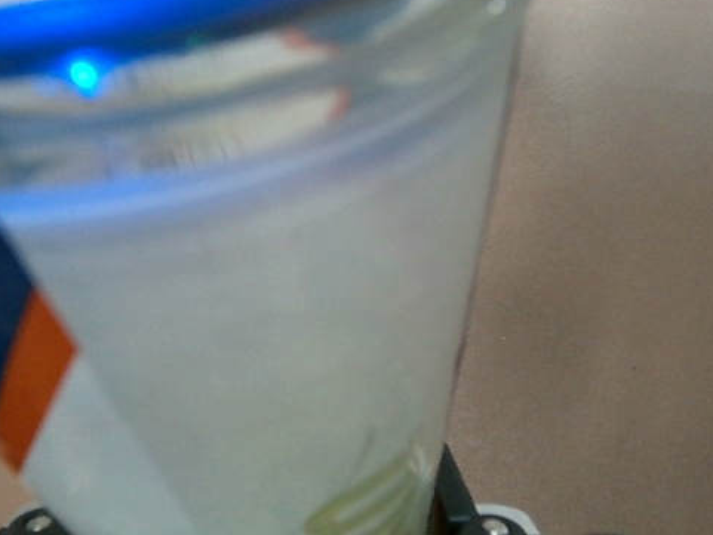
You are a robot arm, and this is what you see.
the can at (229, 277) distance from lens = 76 mm
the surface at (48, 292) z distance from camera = 73 mm
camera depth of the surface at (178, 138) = 102 mm
